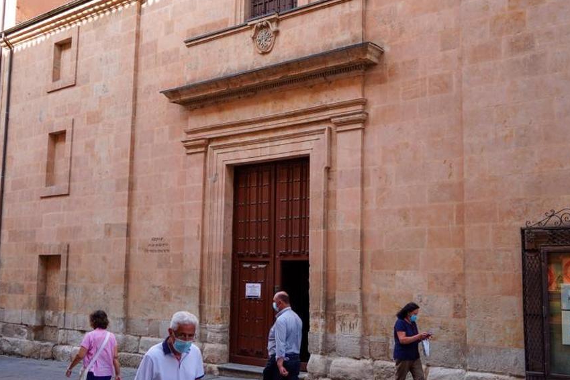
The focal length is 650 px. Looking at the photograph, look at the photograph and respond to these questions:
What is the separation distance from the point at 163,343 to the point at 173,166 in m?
10.3

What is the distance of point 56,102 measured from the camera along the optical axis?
17.9 meters

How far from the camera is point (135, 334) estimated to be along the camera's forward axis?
48.1 feet

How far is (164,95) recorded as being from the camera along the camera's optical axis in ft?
49.2

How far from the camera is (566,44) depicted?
9758mm

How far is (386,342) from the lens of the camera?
10856 millimetres

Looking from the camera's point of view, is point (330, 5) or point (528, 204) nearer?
point (528, 204)

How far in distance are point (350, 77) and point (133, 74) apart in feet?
21.0

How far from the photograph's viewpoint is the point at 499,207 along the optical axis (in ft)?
32.6

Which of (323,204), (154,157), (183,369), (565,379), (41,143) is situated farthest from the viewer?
(41,143)

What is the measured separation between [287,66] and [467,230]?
15.2 ft

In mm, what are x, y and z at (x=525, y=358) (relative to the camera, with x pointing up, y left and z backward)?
(-2408, -3435, -9308)

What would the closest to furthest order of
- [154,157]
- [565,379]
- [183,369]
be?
[183,369] < [565,379] < [154,157]

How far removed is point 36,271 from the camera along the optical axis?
17.2 m

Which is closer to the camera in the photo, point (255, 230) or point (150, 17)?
point (255, 230)

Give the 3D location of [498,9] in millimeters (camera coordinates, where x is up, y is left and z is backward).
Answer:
(2831, -3342, -10450)

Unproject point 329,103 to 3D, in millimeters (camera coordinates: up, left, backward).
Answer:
(1595, -816, -12151)

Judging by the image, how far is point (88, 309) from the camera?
15738 mm

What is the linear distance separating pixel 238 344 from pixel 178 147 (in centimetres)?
465

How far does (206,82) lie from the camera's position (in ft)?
44.6

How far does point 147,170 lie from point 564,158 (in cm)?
926

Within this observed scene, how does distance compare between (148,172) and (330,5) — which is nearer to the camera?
(330,5)

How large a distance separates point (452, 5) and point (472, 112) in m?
1.97
